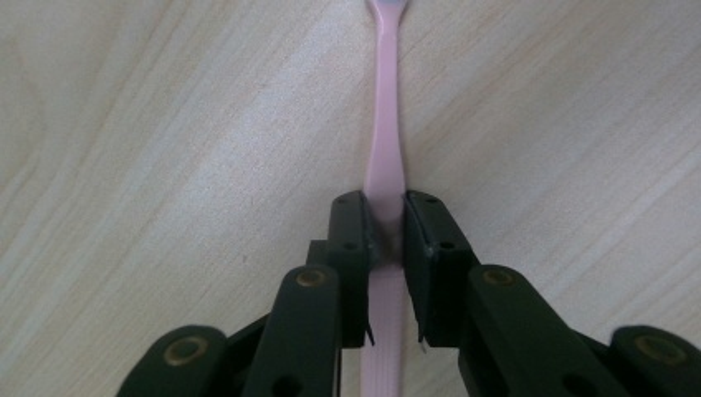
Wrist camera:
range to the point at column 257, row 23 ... 101mm.
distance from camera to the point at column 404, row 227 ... 92mm.
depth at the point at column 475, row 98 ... 102mm.
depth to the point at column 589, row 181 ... 105mm.
